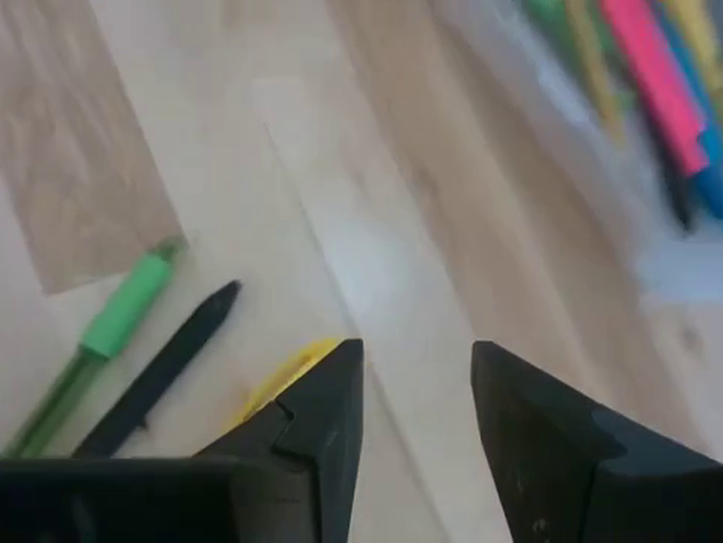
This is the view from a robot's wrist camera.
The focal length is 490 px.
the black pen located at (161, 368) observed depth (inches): 6
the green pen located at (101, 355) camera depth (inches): 6
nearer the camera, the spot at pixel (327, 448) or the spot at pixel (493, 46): spot at pixel (327, 448)
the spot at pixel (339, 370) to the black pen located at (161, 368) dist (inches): 4
